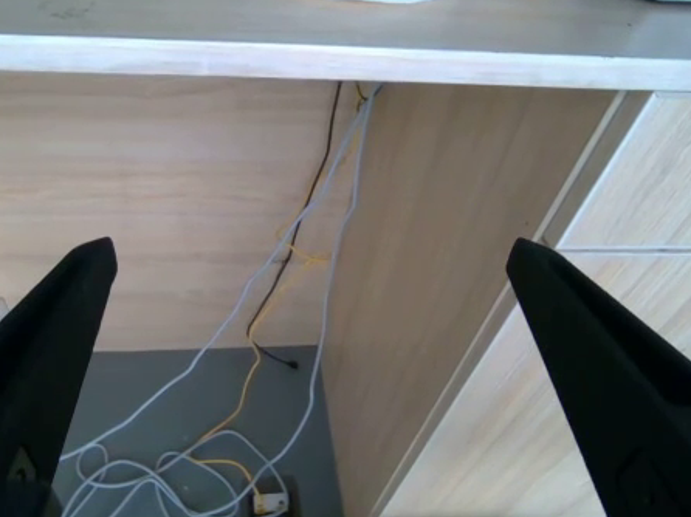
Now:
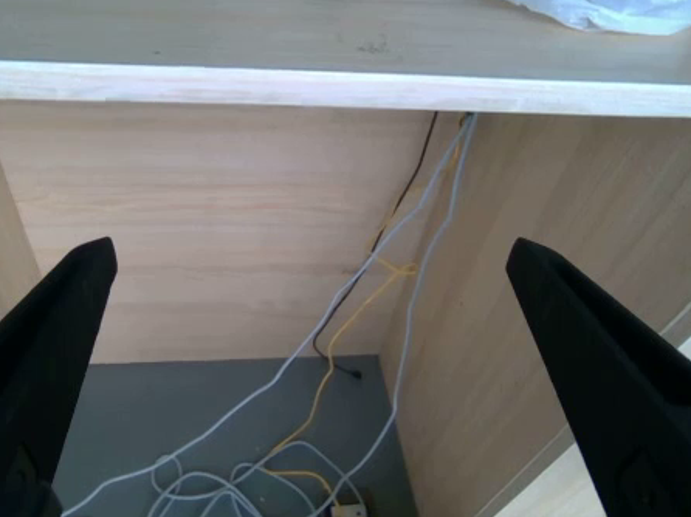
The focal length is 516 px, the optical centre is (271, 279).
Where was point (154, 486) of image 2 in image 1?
[78, 474]
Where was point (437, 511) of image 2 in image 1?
[355, 500]
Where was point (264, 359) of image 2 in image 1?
[193, 349]
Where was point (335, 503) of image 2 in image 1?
[255, 491]
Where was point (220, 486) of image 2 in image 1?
[144, 474]
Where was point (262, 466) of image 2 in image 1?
[188, 455]
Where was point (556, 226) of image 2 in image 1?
[424, 210]
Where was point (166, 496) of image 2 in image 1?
[89, 483]
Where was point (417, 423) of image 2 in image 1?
[341, 413]
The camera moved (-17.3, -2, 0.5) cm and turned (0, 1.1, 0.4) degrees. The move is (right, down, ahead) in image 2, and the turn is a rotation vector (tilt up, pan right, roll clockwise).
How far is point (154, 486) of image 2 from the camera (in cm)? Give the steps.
Match in image 1: (78, 474)
Lens distortion: small
With the camera's turn undone = (78, 474) rotated by (0, -1.1, -0.4) degrees = (68, 477)
Parallax in x = 68 - 154 = -86 px
Pixels from centre = 68 - 271 = -203 px
Depth = (focal length * move right - pixels from centre * move ahead) / parallax = (516 * (-17.3) - (-203) * 0.5) / (-86) = (-8926.8 - (-101.5)) / (-86) = -8825.3 / (-86) = 102.6 cm
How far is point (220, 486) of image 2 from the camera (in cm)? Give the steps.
Match in image 1: (144, 474)
Lens distortion: small
With the camera's turn undone = (144, 474) rotated by (0, -1.1, -0.4) degrees = (135, 476)
Parallax in x = 135 - 220 = -85 px
Pixels from centre = 135 - 271 = -136 px
Depth = (focal length * move right - pixels from centre * move ahead) / parallax = (516 * (-17.3) - (-136) * 0.5) / (-85) = (-8926.8 - (-68)) / (-85) = -8858.8 / (-85) = 104.2 cm
